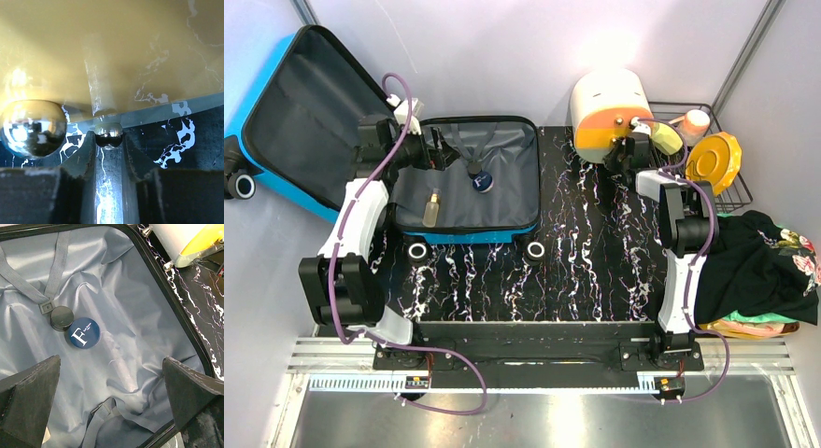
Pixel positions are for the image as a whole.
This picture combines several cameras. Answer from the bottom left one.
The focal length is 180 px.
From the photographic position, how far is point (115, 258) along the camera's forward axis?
435 mm

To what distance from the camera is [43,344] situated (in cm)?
35.8

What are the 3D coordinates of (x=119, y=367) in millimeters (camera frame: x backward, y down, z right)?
(-390, 67, 16)

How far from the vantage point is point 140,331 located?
434 millimetres

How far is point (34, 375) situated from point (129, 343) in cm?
33.0

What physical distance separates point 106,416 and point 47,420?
10.18 inches

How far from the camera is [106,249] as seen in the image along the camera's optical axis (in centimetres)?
42.9

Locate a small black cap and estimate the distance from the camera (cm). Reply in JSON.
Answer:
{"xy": [62, 318], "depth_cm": 36.5}

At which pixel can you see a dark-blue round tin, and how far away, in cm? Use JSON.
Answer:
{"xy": [83, 333], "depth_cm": 36.6}

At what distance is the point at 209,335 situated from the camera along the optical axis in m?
0.529

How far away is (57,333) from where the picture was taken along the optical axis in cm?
37.6

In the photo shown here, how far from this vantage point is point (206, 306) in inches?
22.00

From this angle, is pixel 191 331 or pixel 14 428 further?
pixel 191 331

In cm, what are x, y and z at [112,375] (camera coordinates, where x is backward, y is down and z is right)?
(-38.6, 8.3, 0.2)

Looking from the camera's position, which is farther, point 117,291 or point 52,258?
point 117,291

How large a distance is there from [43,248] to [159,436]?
38.8 cm

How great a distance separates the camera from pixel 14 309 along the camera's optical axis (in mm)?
350

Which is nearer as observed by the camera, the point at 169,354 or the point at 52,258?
the point at 52,258

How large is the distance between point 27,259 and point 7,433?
347 mm
